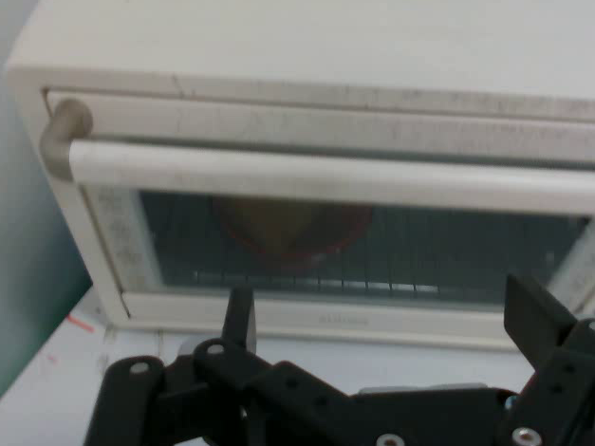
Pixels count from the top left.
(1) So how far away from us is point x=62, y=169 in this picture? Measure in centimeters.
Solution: 32 centimeters
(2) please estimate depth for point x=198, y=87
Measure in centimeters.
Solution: 34 centimeters
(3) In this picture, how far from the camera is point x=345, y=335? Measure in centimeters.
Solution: 53 centimeters
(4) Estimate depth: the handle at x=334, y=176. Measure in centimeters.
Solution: 34 centimeters
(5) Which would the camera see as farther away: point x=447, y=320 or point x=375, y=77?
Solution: Point x=447, y=320
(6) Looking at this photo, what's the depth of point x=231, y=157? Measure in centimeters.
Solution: 33 centimeters
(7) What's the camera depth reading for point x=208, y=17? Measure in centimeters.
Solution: 37 centimeters
